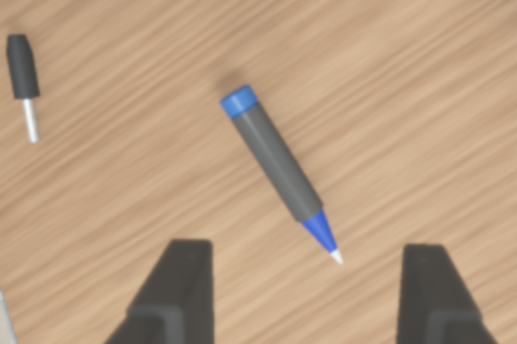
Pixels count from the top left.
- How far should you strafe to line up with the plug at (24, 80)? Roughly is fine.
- Around 0.11 m to the left.
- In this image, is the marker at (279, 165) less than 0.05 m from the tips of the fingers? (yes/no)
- no
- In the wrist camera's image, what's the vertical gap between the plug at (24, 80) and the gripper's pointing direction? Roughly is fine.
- About 0.03 m up.
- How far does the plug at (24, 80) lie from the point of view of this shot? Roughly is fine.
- 0.17 m.
